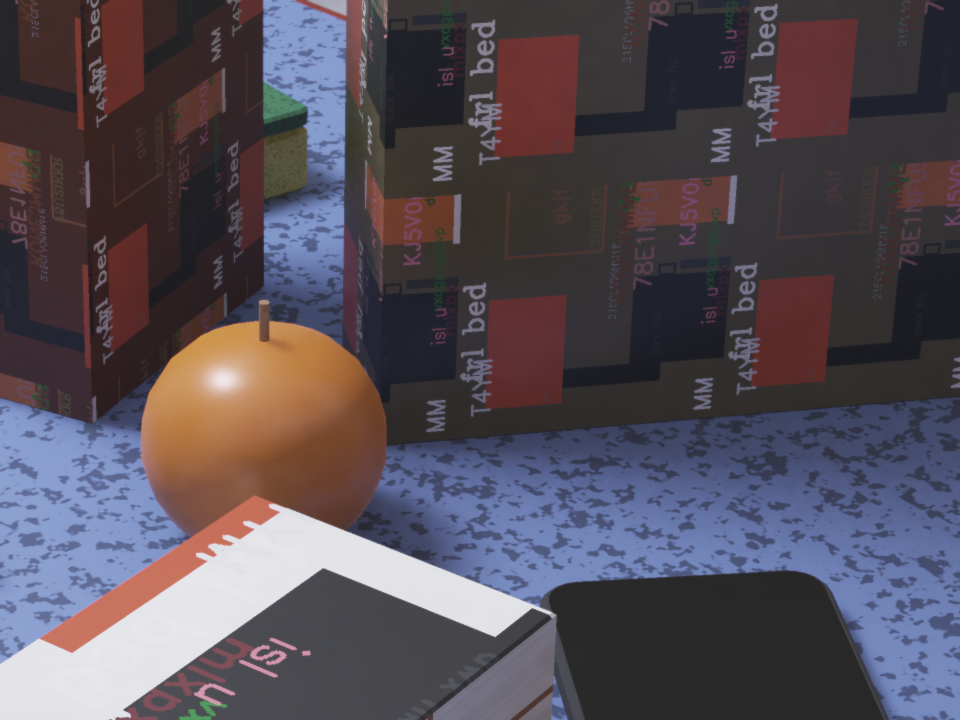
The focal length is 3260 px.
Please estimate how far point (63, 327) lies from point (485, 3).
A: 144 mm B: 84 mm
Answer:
A: 144 mm
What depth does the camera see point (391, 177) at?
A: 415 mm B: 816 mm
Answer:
B: 816 mm
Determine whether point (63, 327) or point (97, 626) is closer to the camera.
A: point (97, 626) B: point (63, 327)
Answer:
A: point (97, 626)
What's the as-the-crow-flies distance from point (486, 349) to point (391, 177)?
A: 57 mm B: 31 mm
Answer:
A: 57 mm
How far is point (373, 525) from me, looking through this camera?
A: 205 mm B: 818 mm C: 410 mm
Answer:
B: 818 mm
